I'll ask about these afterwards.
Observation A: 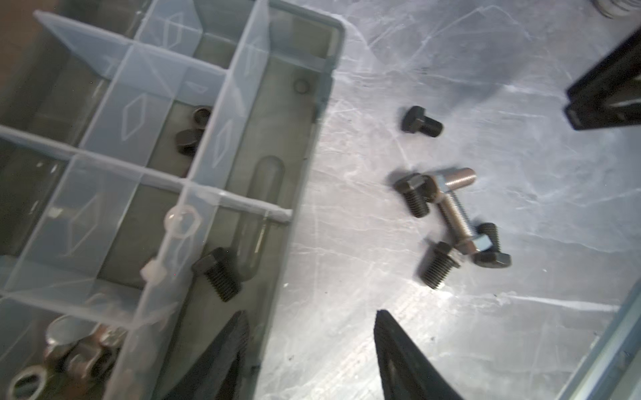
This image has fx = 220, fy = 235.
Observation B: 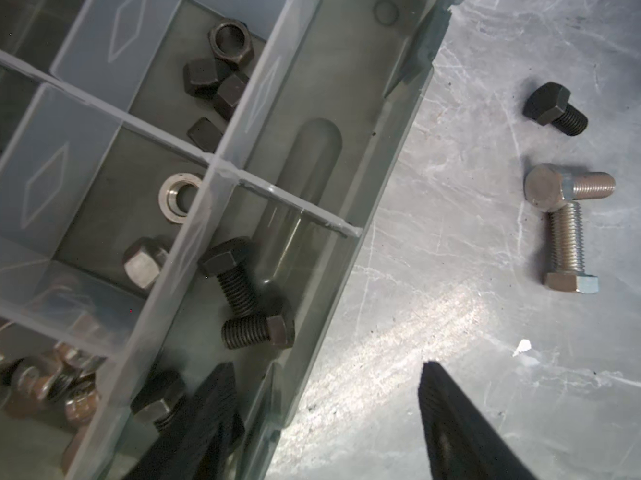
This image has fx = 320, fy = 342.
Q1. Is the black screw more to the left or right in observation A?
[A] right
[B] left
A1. [B] left

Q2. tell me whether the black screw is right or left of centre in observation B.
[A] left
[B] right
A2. [B] right

